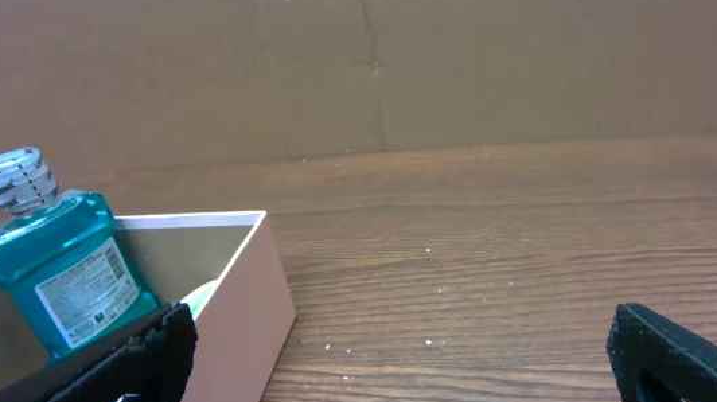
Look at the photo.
(1) What's the camera depth reading for the bottle @ (51,257) (cm)?
Solution: 27.9
(2) I need to center on the bottle @ (51,257). Shift left or right?
Solution: left
